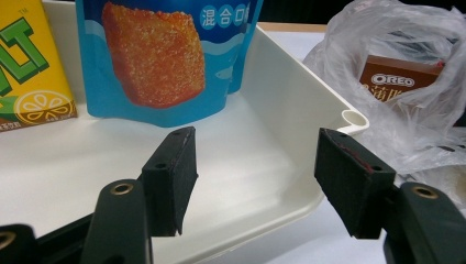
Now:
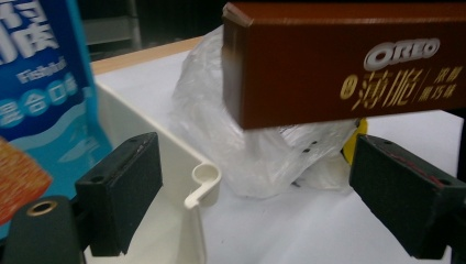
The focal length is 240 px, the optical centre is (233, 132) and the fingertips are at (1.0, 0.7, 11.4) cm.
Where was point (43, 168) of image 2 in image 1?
[204, 75]
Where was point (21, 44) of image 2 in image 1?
out of view
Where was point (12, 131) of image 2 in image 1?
[205, 33]
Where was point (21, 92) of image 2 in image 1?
[221, 5]
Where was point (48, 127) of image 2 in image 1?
[223, 41]
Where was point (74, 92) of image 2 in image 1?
[245, 21]
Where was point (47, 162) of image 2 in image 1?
[209, 71]
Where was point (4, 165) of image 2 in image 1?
[190, 58]
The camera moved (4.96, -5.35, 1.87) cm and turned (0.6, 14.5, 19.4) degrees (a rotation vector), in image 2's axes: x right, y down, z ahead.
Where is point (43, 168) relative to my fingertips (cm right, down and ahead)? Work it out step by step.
Same point in image 1: (204, 75)
Lens distortion: small
Without the rotation = (204, 75) rotated by (-0.6, -14.5, -19.4) degrees = (122, 98)
Disparity in x = 122 − 43 = 79 px
Pixels from centre = 122 − 233 = -111 px
Depth = (focal length × move right − pixels from centre × move ahead) ÷ disparity = (240 × 4.96 − (-111) × 1.87) ÷ 79 = (1190.4 − (-207.57)) ÷ 79 = 1397.97 ÷ 79 = 17.7 cm
Right of the camera ≈ -14.2 cm
Down from the camera ≈ 2.7 cm
From the fingertips = (right, down, depth) − fingertips = (-14.2, 2.7, 17.7) − (1.0, 0.7, 11.4) = (-15.2, 2.0, 6.3) cm
Would closing now pinch that exact spot? no
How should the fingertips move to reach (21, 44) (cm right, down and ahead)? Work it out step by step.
Same point in image 1: out of view, so can't triangulate
Estimated depth ≈ 14.7 cm
Right of the camera ≈ -13.1 cm
Down from the camera ≈ -5.5 cm
From the fingertips = (right, down, depth) − fingertips = (-13.1, -5.5, 14.7) − (1.0, 0.7, 11.4) = (-14.1, -6.2, 3.3) cm
Would closing now pinch that exact spot? no
